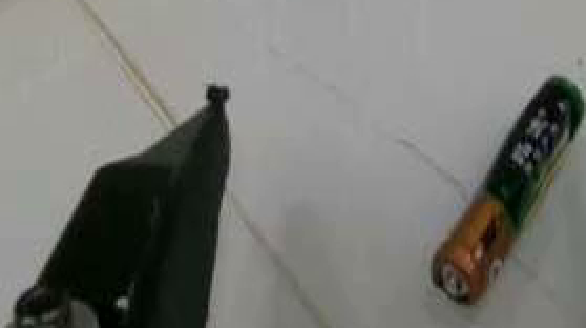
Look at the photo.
### How wide does the hand have to open to take the small battery located at (x=467, y=263)? Answer in a sentence.
I'd say 11 millimetres.

### In this picture, how far from the camera is the small battery located at (x=467, y=263)? Answer in a sentence.
The camera is 126 millimetres from the small battery located at (x=467, y=263).

